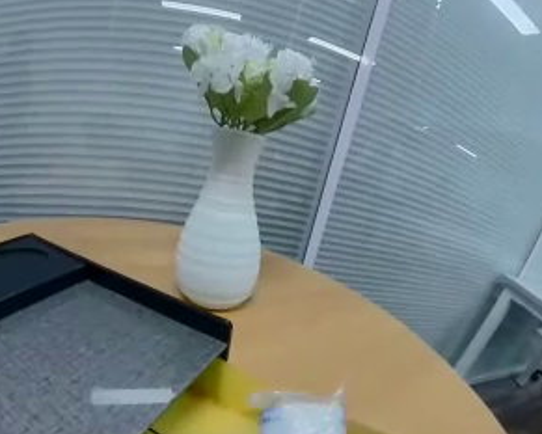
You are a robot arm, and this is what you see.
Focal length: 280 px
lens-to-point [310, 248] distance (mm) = 757
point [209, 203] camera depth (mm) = 308
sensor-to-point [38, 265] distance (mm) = 205
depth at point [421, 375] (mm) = 268
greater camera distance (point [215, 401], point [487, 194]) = point [487, 194]
